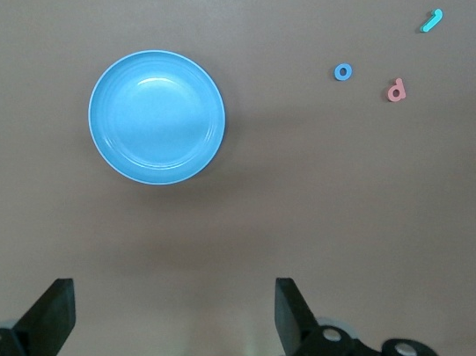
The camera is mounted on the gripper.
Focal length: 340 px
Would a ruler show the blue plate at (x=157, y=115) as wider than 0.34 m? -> No
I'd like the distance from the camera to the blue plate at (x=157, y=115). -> 0.512 m
